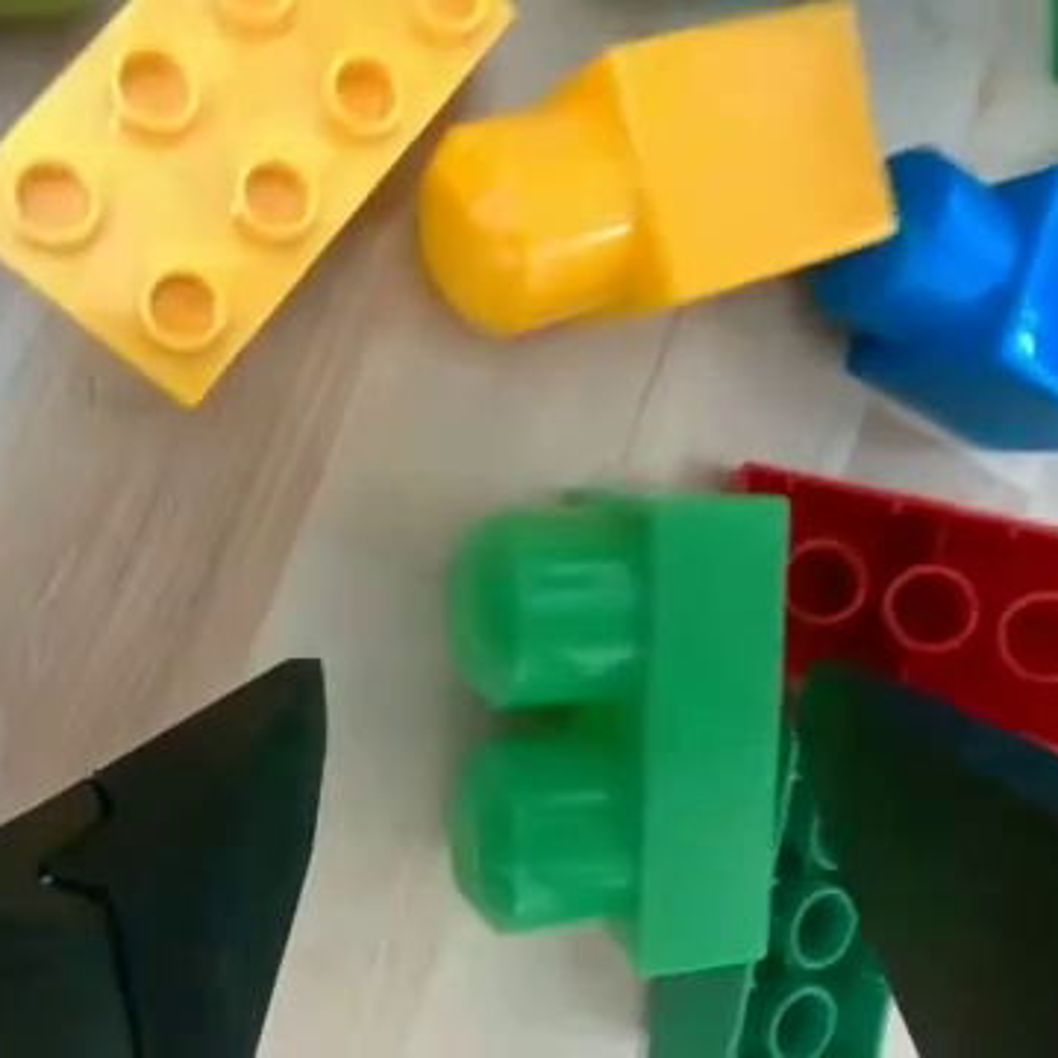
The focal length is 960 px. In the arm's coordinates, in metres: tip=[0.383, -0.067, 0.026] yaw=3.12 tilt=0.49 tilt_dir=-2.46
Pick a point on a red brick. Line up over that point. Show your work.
Red brick: at (968, 601)
Spot straight below the gripper: (554, 693)
Gap right in the picture ≈ 0.069 m
Gap up in the picture ≈ 0.008 m
Picture right, in the arm's axes = (cos(yaw), sin(yaw)) = (cos(3.12), sin(3.12)) = (-1.000, 0.022)
Picture up, in the arm's axes = (-sin(yaw), cos(yaw)) = (-0.022, -1.000)
Move = gap right * picture right + gap up * picture up = 0.069 * (-1.000, 0.022) + 0.008 * (-0.022, -1.000) = (-0.069, -0.006) m
Target = tip + move = (0.383, -0.067) + (-0.069, -0.006) = (0.314, -0.073) m
Distance to move = sqrt((-0.069)^2 + (-0.006)^2) = 0.069 m
Already lined up (within 0.02 m)? 0.069 >= 0.02, so no
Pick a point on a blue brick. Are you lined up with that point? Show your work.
Blue brick: at (1018, 295)
Spot straight below the gripper: (554, 693)
Gap right in the picture ≈ 0.074 m
Gap up in the picture ≈ 0.053 m
Picture right, in the arm's axes = (cos(yaw), sin(yaw)) = (cos(3.12), sin(3.12)) = (-1.000, 0.022)
Picture up, in the arm's axes = (-sin(yaw), cos(yaw)) = (-0.022, -1.000)
Move = gap right * picture right + gap up * picture up = 0.074 * (-1.000, 0.022) + 0.053 * (-0.022, -1.000) = (-0.075, -0.051) m
Target = tip + move = (0.383, -0.067) + (-0.075, -0.051) = (0.308, -0.118) m
Distance to move = sqrt((-0.075)^2 + (-0.051)^2) = 0.091 m
Lined up (within 0.02 m)? 0.091 >= 0.02, so no
